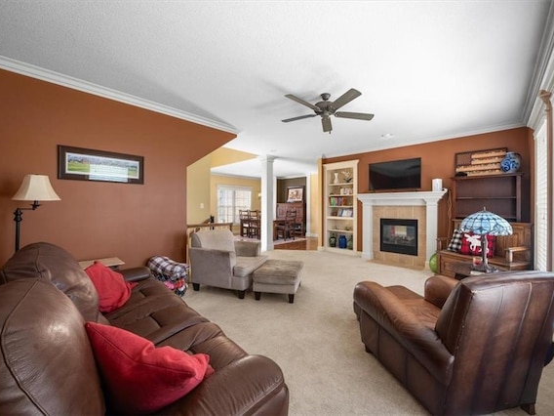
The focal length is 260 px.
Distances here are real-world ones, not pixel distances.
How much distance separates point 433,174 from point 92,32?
5180 millimetres

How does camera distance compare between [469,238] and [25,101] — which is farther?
[469,238]

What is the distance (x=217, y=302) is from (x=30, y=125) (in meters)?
2.62

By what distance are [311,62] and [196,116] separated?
6.94 feet

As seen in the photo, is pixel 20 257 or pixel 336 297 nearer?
pixel 20 257

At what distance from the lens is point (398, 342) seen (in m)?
1.58

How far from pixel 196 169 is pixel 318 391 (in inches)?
191

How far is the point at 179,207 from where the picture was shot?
148 inches

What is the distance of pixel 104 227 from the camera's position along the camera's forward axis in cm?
311

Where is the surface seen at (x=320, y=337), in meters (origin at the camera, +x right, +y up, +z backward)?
(0.39, -1.16, -2.31)

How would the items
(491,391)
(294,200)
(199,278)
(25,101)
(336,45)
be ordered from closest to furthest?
1. (491,391)
2. (336,45)
3. (25,101)
4. (199,278)
5. (294,200)

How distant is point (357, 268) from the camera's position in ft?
15.7

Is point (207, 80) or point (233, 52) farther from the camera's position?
point (207, 80)

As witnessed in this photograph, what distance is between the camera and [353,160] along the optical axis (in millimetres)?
5977

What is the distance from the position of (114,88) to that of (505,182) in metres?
5.62

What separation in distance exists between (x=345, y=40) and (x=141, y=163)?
9.02 ft

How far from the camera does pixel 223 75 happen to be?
8.65 feet

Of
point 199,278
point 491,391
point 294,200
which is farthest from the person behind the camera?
point 294,200

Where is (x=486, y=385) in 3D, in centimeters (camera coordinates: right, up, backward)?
(110, -93, -131)

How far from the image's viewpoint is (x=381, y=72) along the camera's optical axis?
98.0 inches

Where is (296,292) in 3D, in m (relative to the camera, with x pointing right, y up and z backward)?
(0.28, -1.13, -3.47)

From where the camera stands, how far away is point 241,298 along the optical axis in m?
3.25

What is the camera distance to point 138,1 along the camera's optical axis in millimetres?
1742
